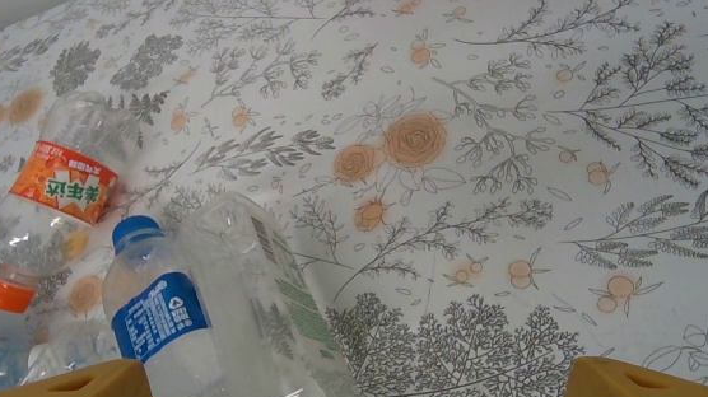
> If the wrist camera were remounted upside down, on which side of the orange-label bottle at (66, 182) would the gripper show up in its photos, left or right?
Left.
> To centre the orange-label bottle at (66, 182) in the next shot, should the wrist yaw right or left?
Left.
